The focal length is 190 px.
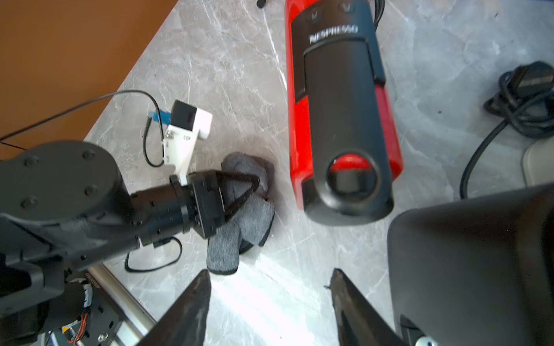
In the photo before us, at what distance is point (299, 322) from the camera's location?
268 mm

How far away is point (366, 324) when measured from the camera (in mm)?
61

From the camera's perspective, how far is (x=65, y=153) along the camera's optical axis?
0.136 meters

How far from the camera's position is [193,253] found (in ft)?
1.106

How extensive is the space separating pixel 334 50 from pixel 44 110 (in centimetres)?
65.2

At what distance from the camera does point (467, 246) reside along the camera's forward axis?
0.119 meters

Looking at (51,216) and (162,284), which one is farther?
(162,284)

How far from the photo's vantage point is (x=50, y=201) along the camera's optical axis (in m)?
0.120

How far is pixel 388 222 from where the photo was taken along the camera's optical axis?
27.3 cm

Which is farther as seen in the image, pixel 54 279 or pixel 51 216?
pixel 54 279

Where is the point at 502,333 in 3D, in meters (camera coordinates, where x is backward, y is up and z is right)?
(-0.095, -0.074, 0.113)

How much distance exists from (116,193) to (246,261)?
218 millimetres

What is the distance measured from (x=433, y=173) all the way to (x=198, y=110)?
333 millimetres

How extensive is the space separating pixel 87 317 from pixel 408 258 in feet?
1.664

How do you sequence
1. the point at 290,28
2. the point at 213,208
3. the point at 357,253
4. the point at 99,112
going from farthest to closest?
the point at 99,112
the point at 357,253
the point at 213,208
the point at 290,28

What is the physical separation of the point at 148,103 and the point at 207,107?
17.0 centimetres

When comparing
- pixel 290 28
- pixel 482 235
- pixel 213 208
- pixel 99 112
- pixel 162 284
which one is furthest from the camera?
pixel 99 112

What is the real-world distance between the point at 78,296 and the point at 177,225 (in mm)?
302

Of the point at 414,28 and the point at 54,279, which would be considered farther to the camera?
the point at 414,28

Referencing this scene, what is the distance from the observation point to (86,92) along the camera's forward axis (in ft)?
1.633

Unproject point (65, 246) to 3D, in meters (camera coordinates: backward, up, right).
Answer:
(-0.159, -0.059, -0.168)

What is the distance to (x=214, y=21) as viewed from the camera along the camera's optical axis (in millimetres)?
495

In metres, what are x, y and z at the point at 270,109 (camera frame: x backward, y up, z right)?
(-0.378, 0.110, -0.002)
